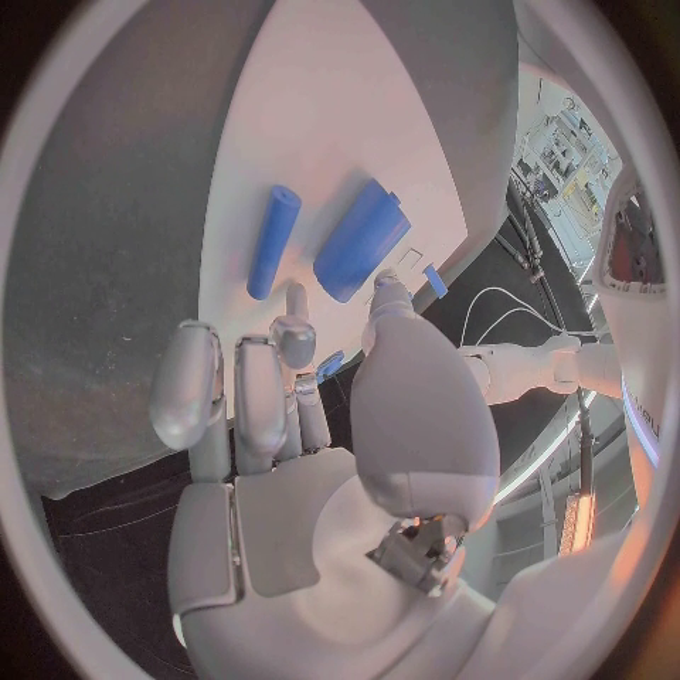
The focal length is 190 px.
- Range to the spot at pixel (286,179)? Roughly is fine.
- ~7 cm
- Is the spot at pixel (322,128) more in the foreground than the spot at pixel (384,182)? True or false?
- True
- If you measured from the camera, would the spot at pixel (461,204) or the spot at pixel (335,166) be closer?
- The spot at pixel (335,166)
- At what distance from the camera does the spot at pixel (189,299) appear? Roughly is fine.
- ~9 cm
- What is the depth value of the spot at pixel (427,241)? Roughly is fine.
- ~21 cm
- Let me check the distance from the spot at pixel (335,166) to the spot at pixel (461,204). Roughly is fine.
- ~20 cm
